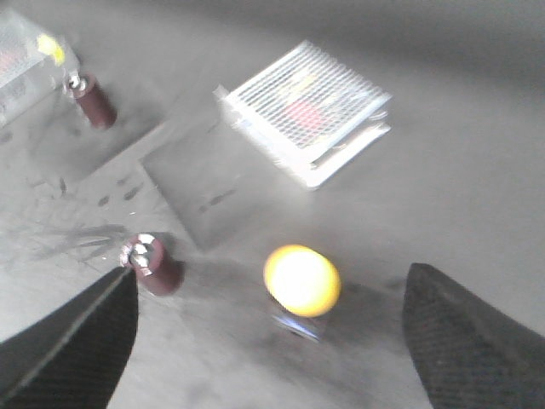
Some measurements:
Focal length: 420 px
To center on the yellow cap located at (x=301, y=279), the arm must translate right.
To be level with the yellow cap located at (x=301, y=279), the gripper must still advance 11.7 centimeters.
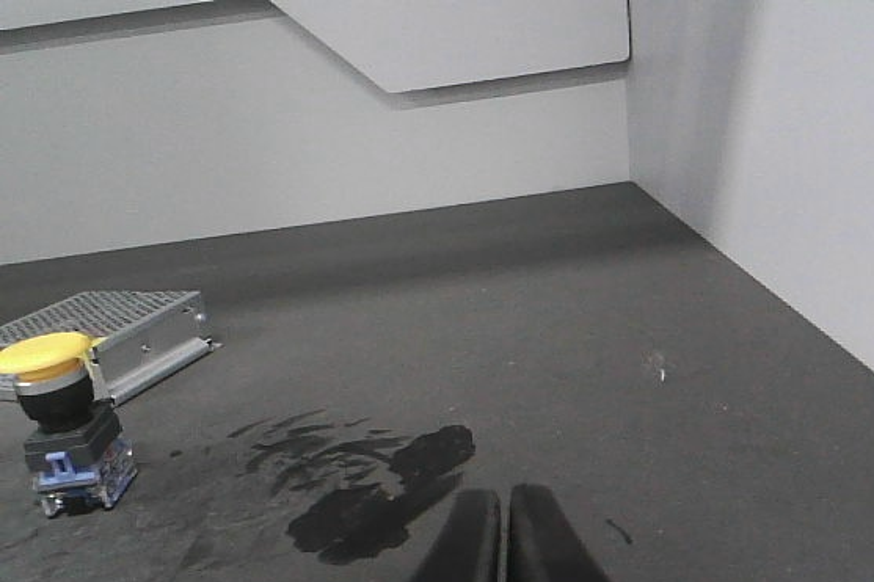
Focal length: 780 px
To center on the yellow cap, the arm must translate left.
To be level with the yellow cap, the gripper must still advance 21.1 centimeters.
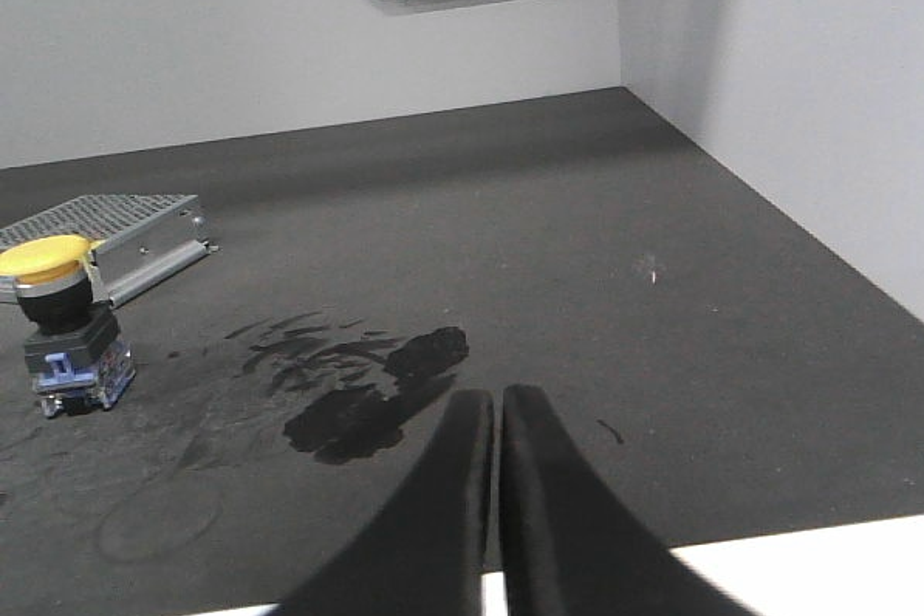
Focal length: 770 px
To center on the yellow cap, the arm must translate left.
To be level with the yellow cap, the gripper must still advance 21.1 centimeters.
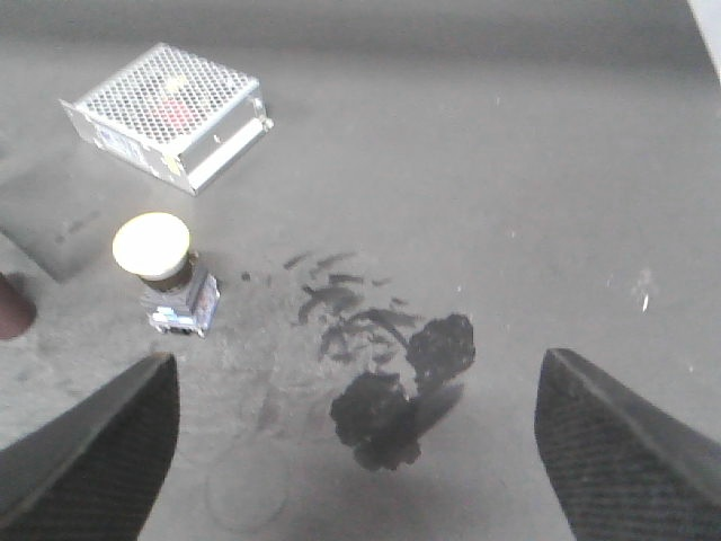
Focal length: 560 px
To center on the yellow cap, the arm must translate left.
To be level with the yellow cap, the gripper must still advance 18.2 centimeters.
